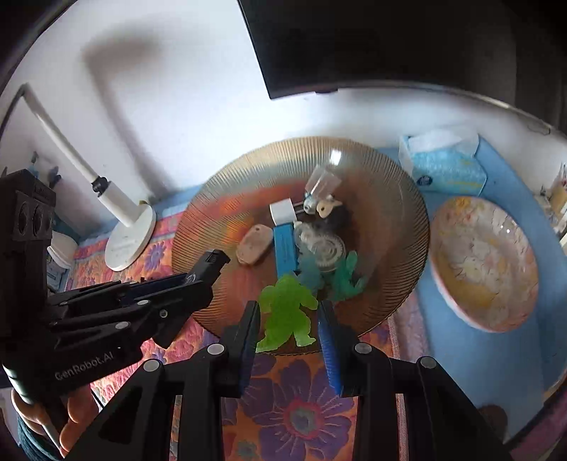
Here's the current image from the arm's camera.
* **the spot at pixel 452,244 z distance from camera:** 219 millimeters
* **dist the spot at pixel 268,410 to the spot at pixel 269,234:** 206 millimeters
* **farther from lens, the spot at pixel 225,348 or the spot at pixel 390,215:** The spot at pixel 390,215
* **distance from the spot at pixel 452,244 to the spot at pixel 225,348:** 278 millimeters
